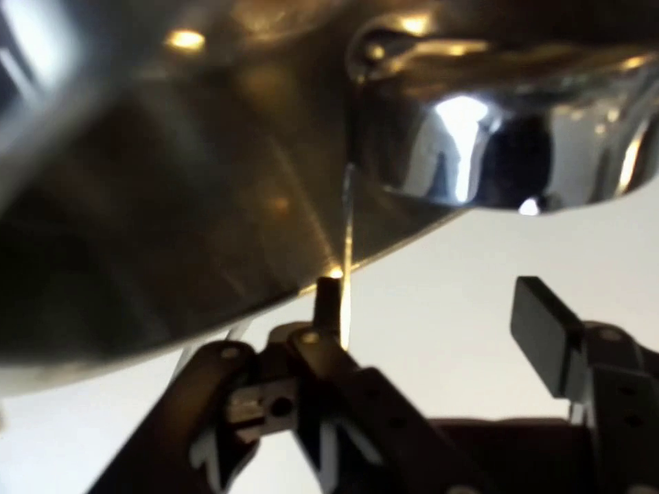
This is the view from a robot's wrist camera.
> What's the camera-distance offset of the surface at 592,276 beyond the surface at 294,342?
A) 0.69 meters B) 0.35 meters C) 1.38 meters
B) 0.35 meters
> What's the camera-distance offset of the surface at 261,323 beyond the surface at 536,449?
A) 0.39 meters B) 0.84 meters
A) 0.39 meters
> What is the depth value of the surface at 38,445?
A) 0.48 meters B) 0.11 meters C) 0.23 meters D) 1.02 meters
A) 0.48 meters
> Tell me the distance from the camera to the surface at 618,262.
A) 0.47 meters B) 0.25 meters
A) 0.47 meters
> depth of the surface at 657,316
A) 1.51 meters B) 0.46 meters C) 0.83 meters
B) 0.46 meters
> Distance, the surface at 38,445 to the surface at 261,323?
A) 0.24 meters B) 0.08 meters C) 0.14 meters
A) 0.24 meters
